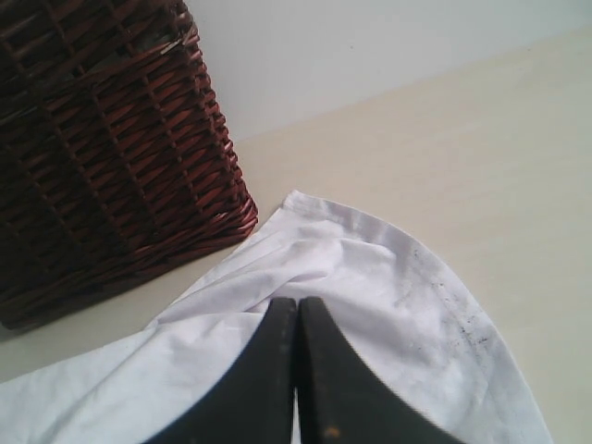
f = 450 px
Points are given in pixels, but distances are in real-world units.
[INFO] distance between point (155,363) and point (215,150): 183 mm
[INFO] distance between point (435,339) and point (542,66): 433 mm
[INFO] distance between point (313,350) and point (456,174): 389 mm
[INFO] point (435,339) range from camera: 297 mm
[INFO] front-most of point (155,363), point (456,174): point (155,363)
